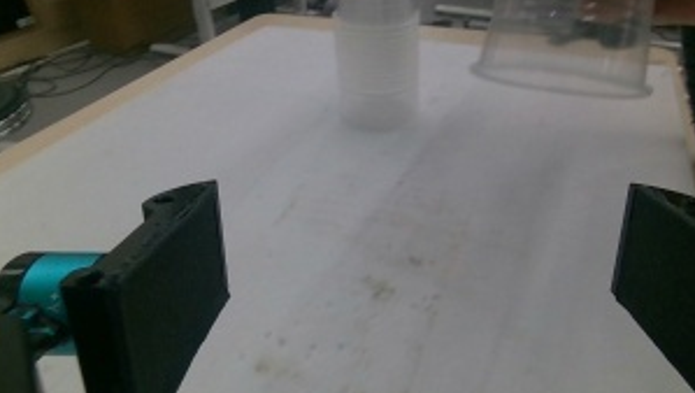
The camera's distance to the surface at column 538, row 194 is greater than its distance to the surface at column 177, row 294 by 27.3 cm.
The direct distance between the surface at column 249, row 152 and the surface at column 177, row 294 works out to 34.7 cm.
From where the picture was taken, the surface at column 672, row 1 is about 27.4 cm away.
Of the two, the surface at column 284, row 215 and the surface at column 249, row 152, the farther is the surface at column 249, row 152.
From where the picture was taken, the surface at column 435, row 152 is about 40.8 cm away.
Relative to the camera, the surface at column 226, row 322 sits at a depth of 27.2 cm.
